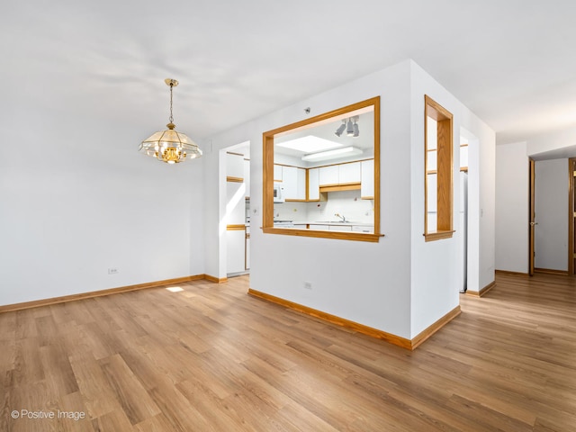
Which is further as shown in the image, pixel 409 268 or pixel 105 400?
pixel 409 268

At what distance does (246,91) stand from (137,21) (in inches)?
54.2

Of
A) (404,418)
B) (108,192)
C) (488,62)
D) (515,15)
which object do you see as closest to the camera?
(404,418)

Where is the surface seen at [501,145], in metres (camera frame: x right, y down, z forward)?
(4.28, -1.41, 5.93)

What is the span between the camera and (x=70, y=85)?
318 cm

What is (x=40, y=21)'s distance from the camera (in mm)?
2127

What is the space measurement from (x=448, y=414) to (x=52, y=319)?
4027mm

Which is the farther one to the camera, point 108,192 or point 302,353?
point 108,192

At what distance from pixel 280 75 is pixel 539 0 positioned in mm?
2016

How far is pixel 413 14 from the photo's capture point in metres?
2.06

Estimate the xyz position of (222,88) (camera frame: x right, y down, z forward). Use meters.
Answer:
(-0.72, -1.41, 3.29)

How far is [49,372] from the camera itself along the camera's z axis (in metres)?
2.26

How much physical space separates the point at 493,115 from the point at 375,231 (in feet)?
9.31

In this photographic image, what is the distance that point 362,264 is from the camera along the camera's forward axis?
2.98 meters

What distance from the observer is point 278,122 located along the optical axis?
399 cm

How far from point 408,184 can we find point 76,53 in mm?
3109

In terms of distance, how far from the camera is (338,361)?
2.39 meters

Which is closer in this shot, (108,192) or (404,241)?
(404,241)

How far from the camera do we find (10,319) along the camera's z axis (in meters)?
3.42

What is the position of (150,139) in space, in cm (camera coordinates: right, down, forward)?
(-135, -76, 292)

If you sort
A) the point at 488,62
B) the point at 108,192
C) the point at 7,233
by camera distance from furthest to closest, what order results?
the point at 108,192
the point at 7,233
the point at 488,62

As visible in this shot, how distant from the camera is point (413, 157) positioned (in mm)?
2695

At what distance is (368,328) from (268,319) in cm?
111
